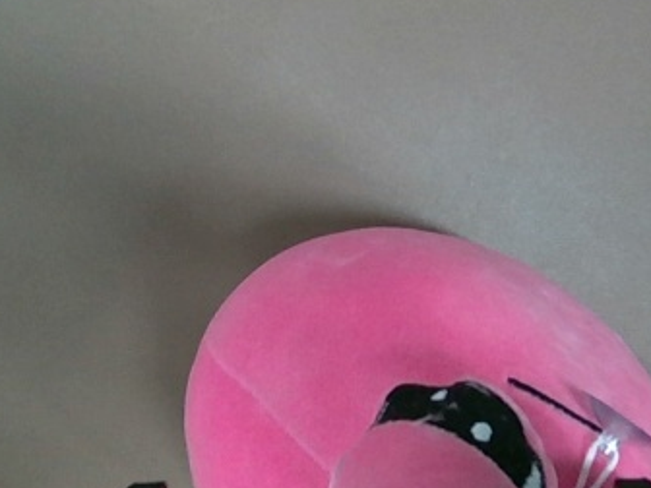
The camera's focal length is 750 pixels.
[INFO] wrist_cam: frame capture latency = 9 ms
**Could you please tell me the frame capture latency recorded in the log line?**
9 ms

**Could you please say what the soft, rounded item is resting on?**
On a plain greyish-brown surface

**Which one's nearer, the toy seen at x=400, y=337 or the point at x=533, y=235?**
toy seen at x=400, y=337

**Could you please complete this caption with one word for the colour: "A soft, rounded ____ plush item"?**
Pink

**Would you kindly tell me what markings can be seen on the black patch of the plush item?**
The black patch has white spots on it.

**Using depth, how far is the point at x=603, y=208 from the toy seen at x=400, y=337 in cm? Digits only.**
15.3

